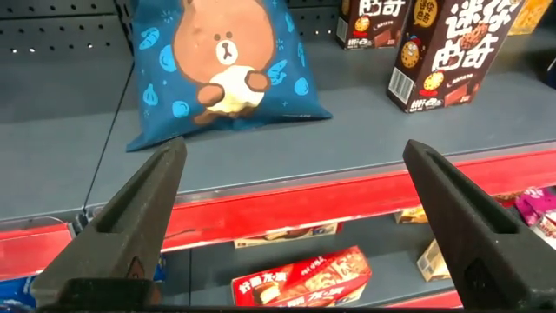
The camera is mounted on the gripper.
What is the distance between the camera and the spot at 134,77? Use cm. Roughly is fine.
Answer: About 37 cm.
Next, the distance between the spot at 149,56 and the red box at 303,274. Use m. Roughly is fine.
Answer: About 0.41 m.
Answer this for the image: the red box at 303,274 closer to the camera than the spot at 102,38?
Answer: No.
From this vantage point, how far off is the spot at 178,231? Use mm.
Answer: About 237 mm.
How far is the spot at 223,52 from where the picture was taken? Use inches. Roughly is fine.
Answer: About 9 in.
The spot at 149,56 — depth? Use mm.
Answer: About 235 mm.
